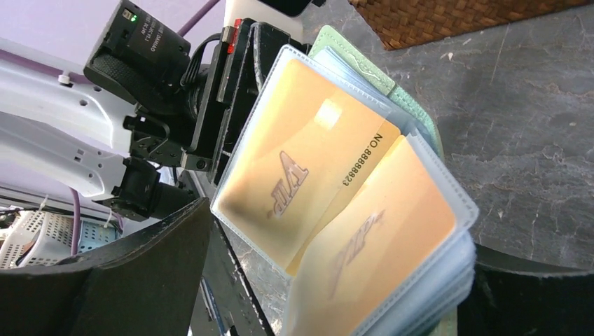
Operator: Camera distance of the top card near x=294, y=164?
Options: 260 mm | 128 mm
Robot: 128 mm
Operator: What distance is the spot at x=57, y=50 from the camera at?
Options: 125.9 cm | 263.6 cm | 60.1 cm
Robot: 60.1 cm
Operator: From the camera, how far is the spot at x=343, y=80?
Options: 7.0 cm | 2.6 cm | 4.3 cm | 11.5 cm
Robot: 11.5 cm
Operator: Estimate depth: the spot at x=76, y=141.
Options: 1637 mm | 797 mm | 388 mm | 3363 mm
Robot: 388 mm
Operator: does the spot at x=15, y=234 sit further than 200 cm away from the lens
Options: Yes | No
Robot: No
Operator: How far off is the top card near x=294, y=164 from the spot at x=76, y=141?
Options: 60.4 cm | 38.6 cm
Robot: 38.6 cm
